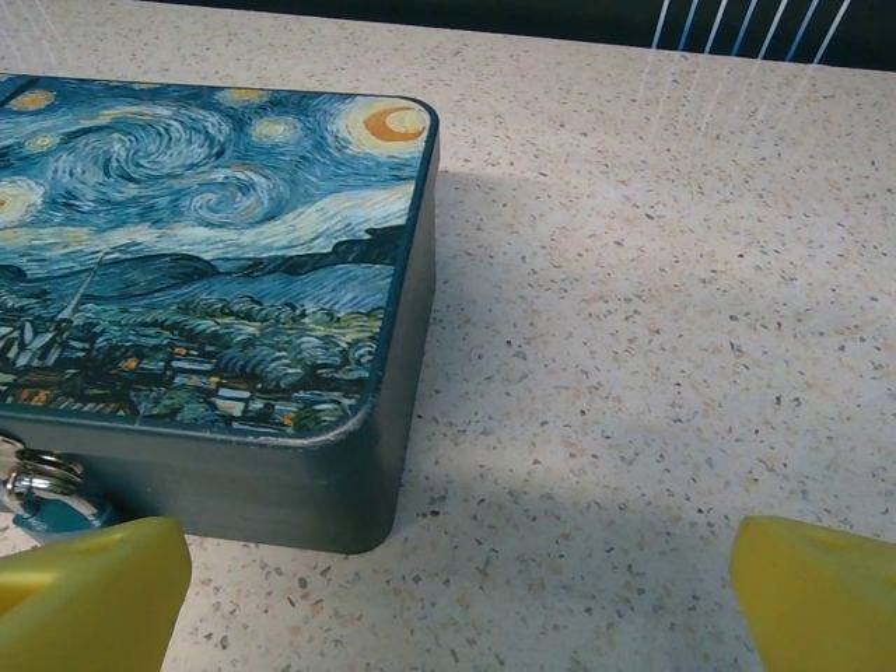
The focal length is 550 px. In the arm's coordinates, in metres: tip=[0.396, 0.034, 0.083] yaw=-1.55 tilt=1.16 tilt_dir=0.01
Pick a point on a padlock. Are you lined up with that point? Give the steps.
Padlock: at (42, 490)
Going straight down, the gripper lands at: (450, 640)
Offset right in the image ≈ -0.101 m
Offset up in the image ≈ 0.024 m
Image right, in the arm's axes = (cos(yaw), sin(yaw)) = (cos(-1.55), sin(-1.55)) = (0.021, -1.000)
Image up, in the arm's axes = (-sin(yaw), cos(yaw)) = (1.000, 0.021)
Move = offset right × image right + offset up × image up = -0.101 × (0.021, -1.000) + 0.024 × (1.000, 0.021) = (0.022, 0.102) m
Goal = tip + move = (0.396, 0.034) + (0.022, 0.102) = (0.418, 0.136) m
Length of the move = √(0.022² + 0.102²) = 0.104 m
Lined up (within 0.02 m)? 0.104 ≥ 0.02, so no
